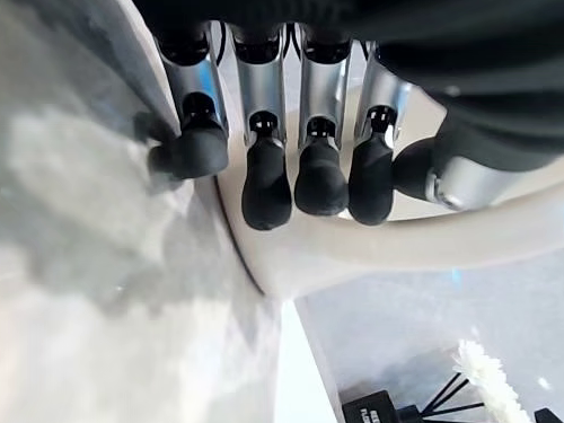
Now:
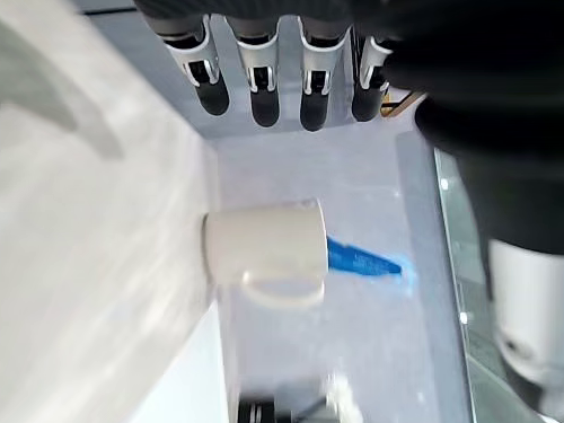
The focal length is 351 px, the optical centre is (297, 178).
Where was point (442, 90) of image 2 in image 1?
on the gripper
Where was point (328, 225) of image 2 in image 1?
hidden
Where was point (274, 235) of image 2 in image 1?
hidden
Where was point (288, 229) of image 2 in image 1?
hidden
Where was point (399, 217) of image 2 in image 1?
hidden
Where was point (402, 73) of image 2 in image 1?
on the gripper
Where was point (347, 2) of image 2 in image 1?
on the gripper
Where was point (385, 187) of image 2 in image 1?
hidden
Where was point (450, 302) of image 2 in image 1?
out of view
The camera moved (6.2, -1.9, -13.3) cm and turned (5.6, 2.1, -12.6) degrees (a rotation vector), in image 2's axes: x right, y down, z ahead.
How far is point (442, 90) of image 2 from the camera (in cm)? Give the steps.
Match in image 1: it moves with the camera, so can't triangulate
Estimated depth: about 7.1 cm
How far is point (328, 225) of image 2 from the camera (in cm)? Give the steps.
Match in image 1: hidden, so can't triangulate
Estimated depth: about 51.4 cm
